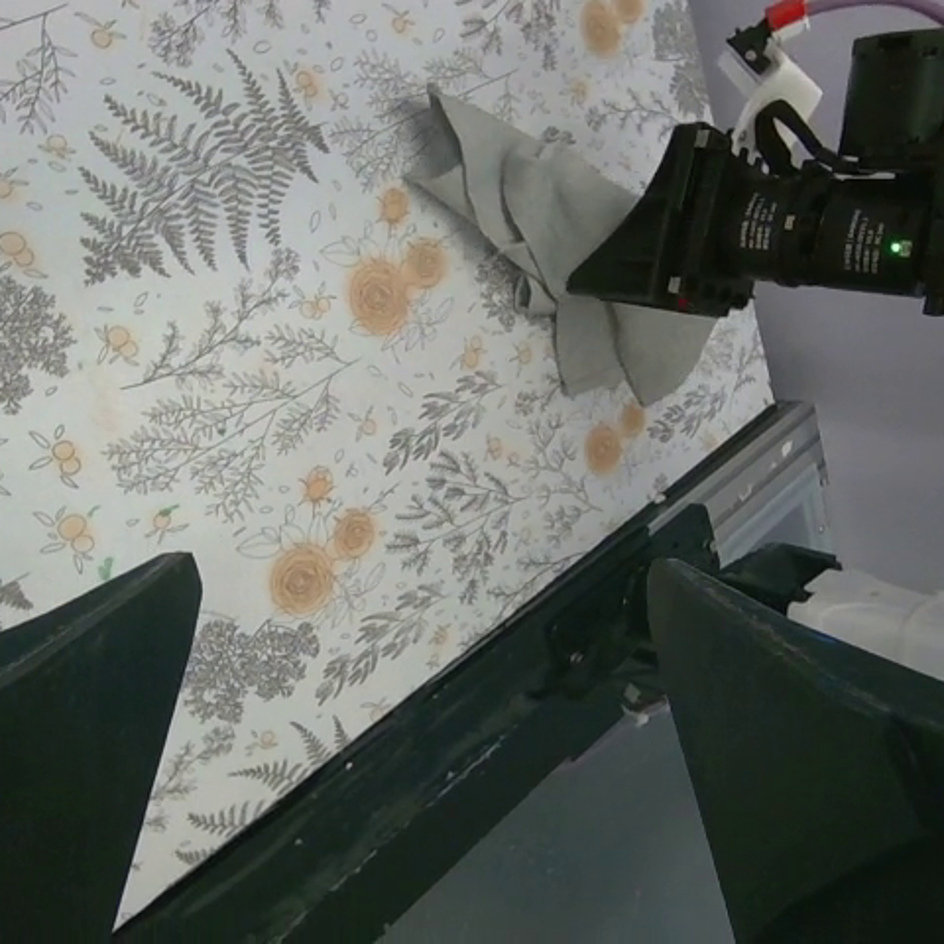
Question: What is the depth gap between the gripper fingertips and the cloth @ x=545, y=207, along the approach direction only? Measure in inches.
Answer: 15.0 in

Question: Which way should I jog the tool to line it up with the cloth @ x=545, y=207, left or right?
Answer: right

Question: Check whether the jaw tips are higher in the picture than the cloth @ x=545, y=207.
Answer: no

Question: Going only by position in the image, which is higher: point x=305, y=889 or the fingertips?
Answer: the fingertips

